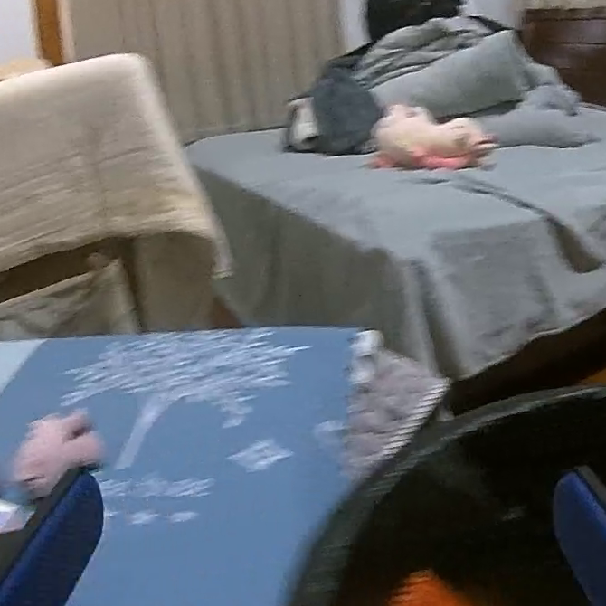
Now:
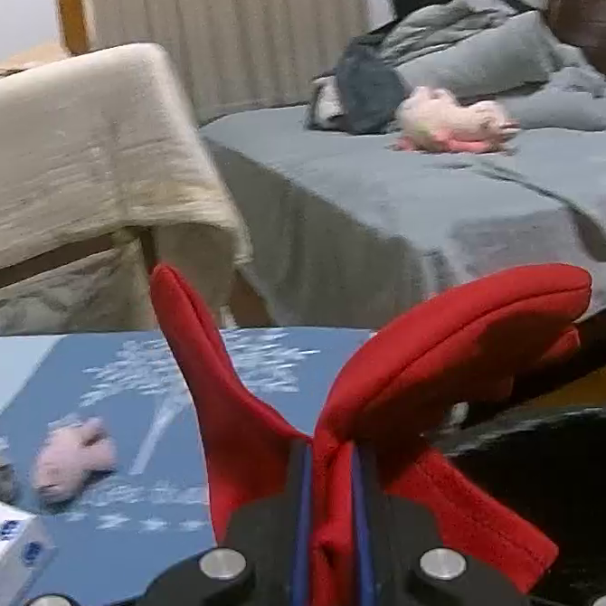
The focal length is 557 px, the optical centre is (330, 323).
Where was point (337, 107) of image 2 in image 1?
[313, 128]
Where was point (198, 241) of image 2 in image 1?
[179, 251]
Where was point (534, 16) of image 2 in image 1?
[508, 35]
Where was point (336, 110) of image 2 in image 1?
[311, 131]
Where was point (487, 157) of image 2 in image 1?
[463, 173]
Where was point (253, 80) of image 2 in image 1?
[228, 104]
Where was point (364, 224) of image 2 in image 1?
[343, 237]
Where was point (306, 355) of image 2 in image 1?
[295, 351]
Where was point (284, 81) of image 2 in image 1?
[259, 105]
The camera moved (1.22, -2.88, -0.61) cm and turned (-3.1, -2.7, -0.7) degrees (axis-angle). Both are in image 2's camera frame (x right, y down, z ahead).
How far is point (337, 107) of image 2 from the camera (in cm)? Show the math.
Same point in image 1: (313, 128)
Lens distortion: too large to triangulate
Depth ~ 170.8 cm
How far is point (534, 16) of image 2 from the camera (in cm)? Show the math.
Same point in image 1: (508, 35)
Lens distortion: too large to triangulate
Depth ~ 141.5 cm
